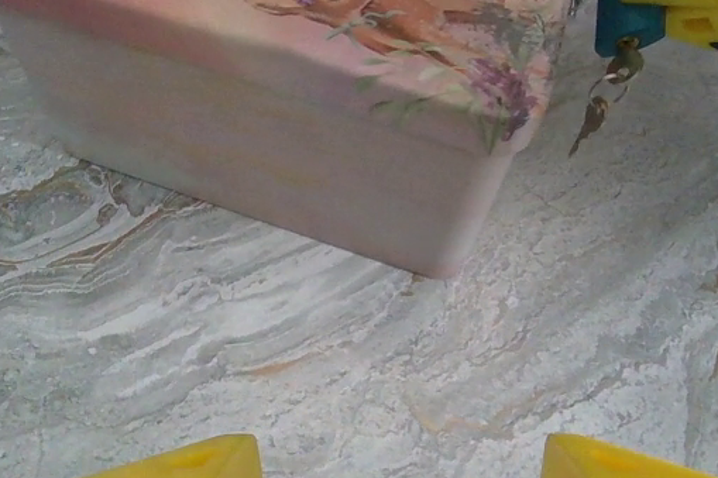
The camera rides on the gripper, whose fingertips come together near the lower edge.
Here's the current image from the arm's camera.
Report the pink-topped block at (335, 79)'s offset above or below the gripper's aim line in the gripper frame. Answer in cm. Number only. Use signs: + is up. 5.1
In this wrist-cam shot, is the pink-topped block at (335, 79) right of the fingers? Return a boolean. False
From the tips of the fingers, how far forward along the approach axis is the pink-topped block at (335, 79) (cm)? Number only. 8.4
